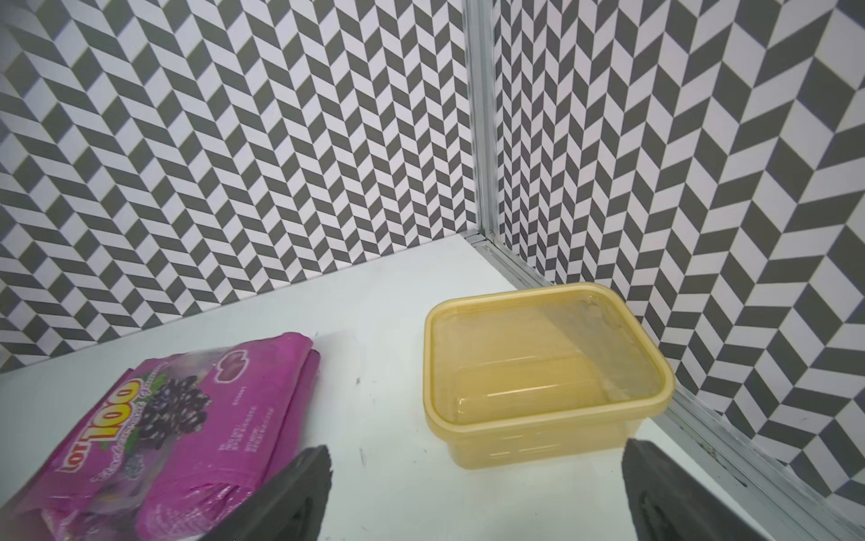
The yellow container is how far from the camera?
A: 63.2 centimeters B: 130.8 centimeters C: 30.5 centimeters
C
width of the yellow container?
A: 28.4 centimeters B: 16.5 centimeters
B
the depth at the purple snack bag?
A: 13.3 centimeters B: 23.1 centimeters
B
